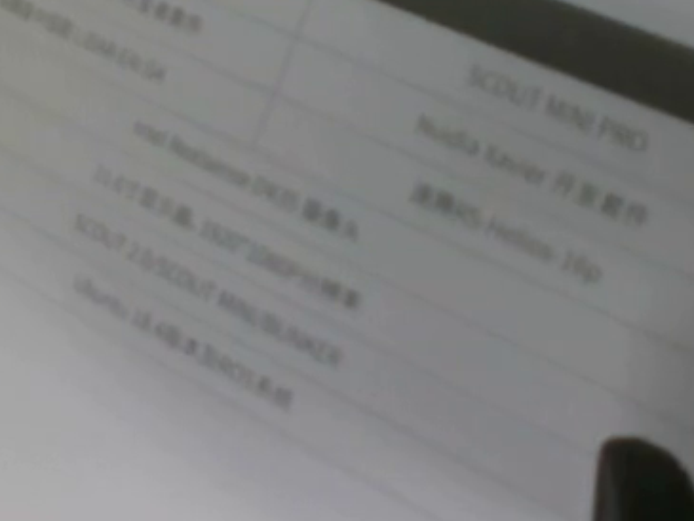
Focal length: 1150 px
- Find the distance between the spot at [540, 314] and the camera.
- approx. 0.136 metres
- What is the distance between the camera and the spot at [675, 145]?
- approx. 0.131 metres
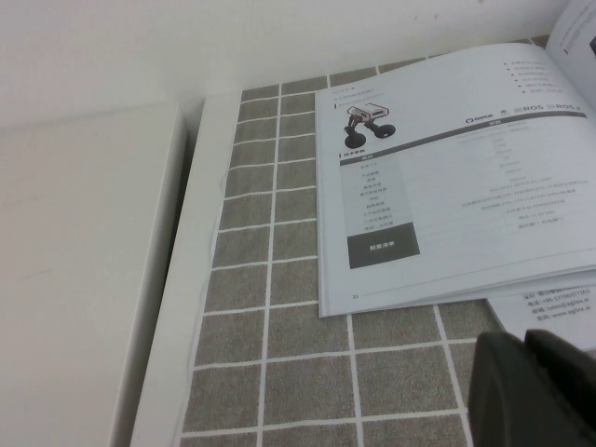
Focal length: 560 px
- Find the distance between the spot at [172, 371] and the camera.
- approx. 0.327 metres
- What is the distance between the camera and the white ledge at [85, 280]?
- approx. 0.403 metres
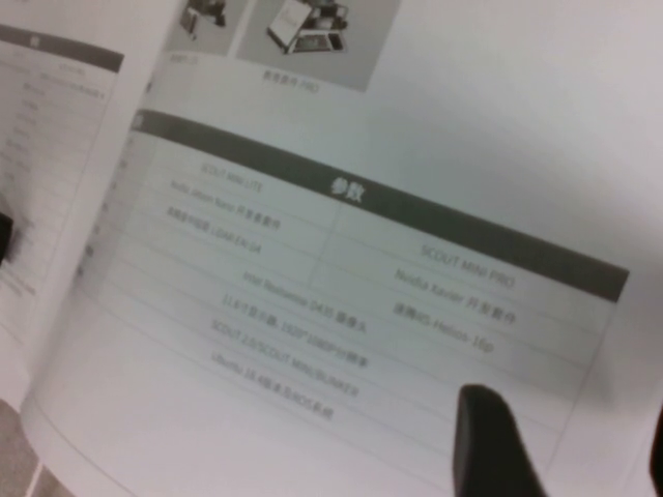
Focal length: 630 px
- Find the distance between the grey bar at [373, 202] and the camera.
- approx. 0.163 metres
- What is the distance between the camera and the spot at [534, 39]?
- approx. 0.156 metres
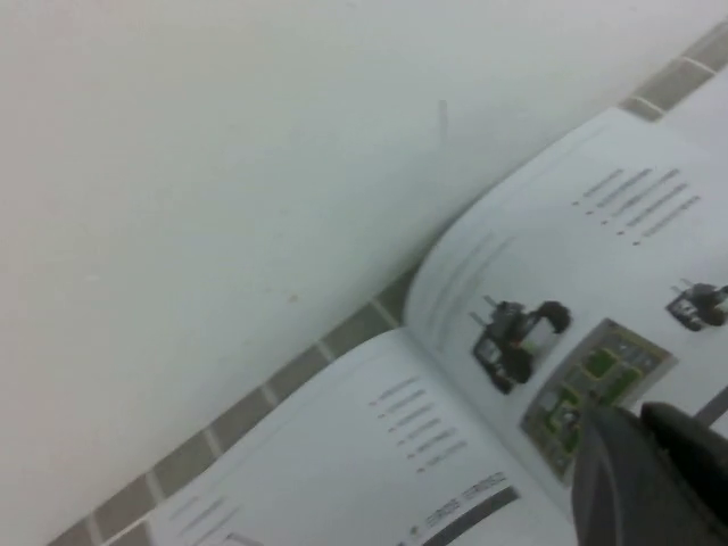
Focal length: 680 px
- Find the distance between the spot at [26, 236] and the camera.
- approx. 0.303 metres
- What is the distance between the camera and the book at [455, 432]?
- approx. 0.399 metres
